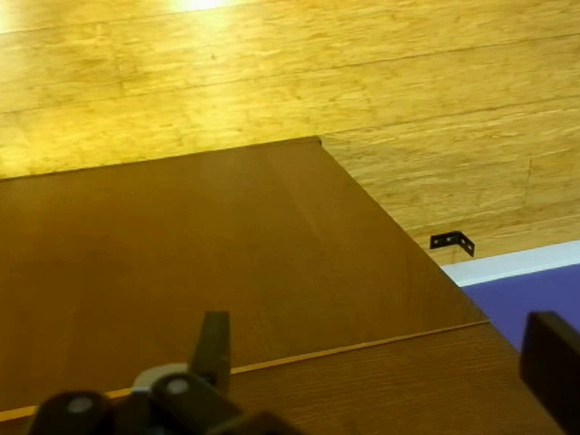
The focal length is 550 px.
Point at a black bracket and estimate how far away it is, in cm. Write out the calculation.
Location: (451, 239)
Edge pixels: (430, 237), (475, 245)
Apparent span = sqrt((475 - 430)^2 + (245 - 237)^2) = 46 px
Real span: about 12.9 cm
Distance = focal length * real span / apparent span = 550 * 12.9 / 46 = 154.2 cm
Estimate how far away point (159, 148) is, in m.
1.173
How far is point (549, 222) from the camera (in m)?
1.522
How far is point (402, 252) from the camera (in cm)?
71.3
